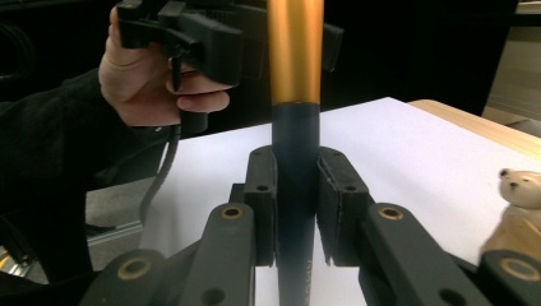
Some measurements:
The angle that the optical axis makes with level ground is 28 degrees.
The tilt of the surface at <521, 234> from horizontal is 84 degrees.
